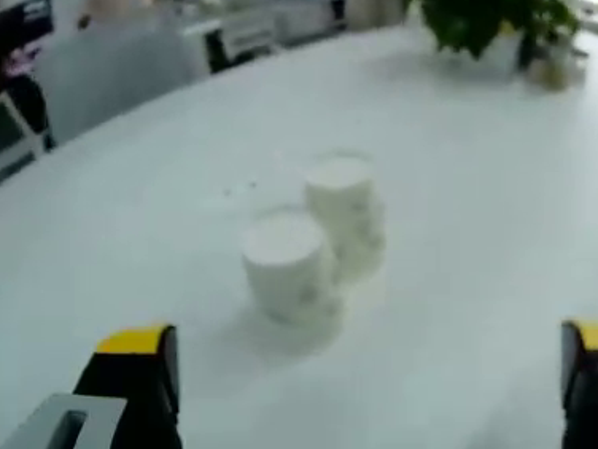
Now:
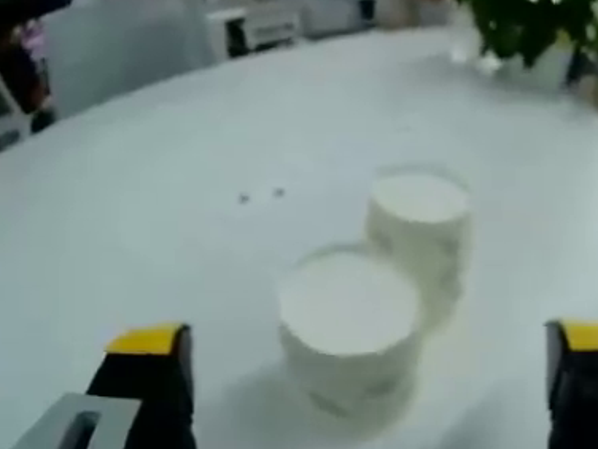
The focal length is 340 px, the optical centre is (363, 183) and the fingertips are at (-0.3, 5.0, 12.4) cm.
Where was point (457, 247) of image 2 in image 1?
[366, 206]
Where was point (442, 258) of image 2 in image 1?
[357, 214]
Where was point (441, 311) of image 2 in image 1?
[366, 259]
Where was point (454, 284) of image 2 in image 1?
[370, 236]
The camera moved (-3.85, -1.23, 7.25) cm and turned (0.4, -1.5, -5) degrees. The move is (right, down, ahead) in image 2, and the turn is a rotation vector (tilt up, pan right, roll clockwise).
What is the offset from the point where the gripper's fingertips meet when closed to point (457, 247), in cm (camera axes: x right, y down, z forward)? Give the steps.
Match in image 1: (366, 206)
Lens distortion: small
With the camera's turn undone = (366, 206) rotated by (-0.4, 1.5, 5) degrees = (373, 209)
Shift in x = 373 − 457 = -84 px
Pixels from centre = 373 − 363 = 10 px
Depth = (focal length × move right − pixels from centre × move ahead) ÷ shift = (340 × (-3.85) − 10 × 7.25) ÷ (-84) = (-1309 − 72.5) ÷ (-84) = -1381.5 ÷ (-84) = 16.4 cm
Right of the camera ≈ 4.7 cm
Down from the camera ≈ 3.2 cm
From the fingertips = (right, down, depth) − fingertips = (4.7, 3.2, 16.4) − (-0.3, 5.0, 12.4) = (5.0, -1.8, 4.0) cm
Between the fingers? no
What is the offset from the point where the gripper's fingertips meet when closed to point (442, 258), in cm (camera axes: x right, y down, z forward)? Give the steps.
Match in image 1: (357, 214)
Lens distortion: small
With the camera's turn undone = (357, 214) rotated by (-0.4, 1.5, 5) degrees = (363, 216)
Shift in x = 363 − 442 = -79 px
Pixels from centre = 363 − 363 = 0 px
Depth = (focal length × move right − pixels from centre × move ahead) ÷ shift = (340 × (-3.85) − 0 × 7.25) ÷ (-79) = (-1309 − 0) ÷ (-79) = -1309 ÷ (-79) = 16.6 cm
Right of the camera ≈ 4.0 cm
Down from the camera ≈ 3.8 cm
From the fingertips = (right, down, depth) − fingertips = (4.0, 3.8, 16.6) − (-0.3, 5.0, 12.4) = (4.3, -1.2, 4.2) cm
Between the fingers? no
